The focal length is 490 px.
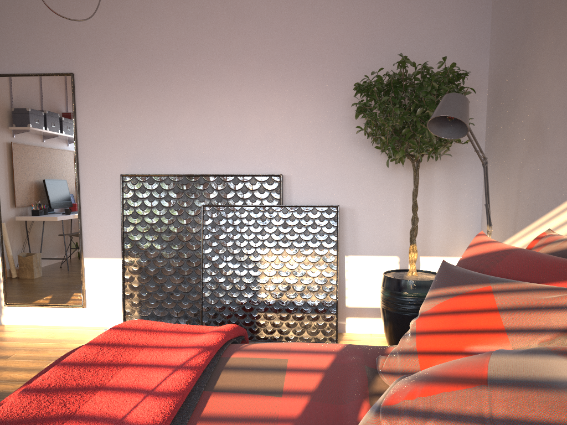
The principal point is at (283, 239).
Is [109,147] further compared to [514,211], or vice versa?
[109,147]

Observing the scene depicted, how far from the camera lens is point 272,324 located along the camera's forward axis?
3.63m

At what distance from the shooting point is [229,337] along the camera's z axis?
196cm

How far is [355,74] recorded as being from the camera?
3627mm

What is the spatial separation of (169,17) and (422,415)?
11.7 ft

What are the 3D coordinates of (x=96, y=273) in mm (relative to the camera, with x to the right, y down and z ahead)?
(-1515, 277, 3974)

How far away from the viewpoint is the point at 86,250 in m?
3.96

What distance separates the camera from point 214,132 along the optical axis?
3.76m

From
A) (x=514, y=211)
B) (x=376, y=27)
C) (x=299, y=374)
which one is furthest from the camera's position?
(x=376, y=27)

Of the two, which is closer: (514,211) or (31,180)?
(514,211)

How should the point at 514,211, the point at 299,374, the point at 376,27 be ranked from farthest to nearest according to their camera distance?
the point at 376,27, the point at 514,211, the point at 299,374

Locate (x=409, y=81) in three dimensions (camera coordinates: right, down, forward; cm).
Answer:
(87, -110, 339)

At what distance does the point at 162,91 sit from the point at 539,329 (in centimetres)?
320

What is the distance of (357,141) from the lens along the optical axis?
145 inches

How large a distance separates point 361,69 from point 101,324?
2868 mm

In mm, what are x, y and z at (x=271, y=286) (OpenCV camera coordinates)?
(-92, 352, 3632)

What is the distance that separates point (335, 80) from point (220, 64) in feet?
2.87

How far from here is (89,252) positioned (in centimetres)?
396

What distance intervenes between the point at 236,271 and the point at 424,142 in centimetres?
161

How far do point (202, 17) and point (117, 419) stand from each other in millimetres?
3212

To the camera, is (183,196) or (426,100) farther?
(183,196)

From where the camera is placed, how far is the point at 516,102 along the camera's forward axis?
9.97ft

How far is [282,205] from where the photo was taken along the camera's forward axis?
3.62m
